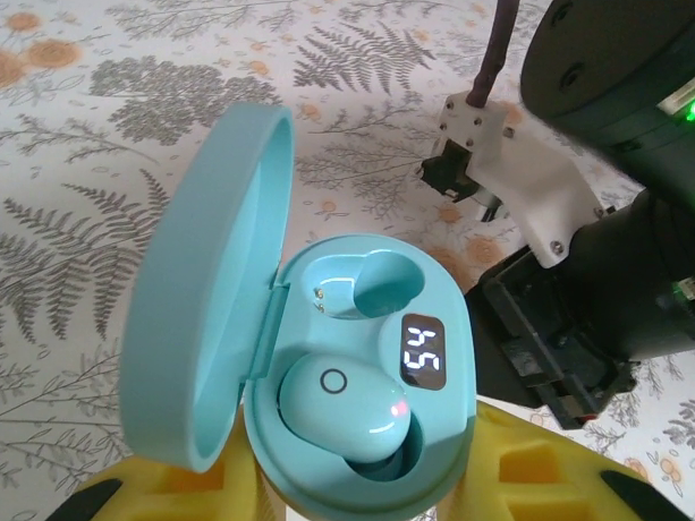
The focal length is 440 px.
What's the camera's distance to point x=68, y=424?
Around 19.8 centimetres.
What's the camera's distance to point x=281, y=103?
Around 34.1 centimetres.
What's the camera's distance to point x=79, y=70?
Around 30.7 centimetres.
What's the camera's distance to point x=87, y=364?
Around 21.3 centimetres.
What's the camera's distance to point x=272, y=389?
Around 7.2 centimetres.
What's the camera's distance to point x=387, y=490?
Around 6.3 centimetres.
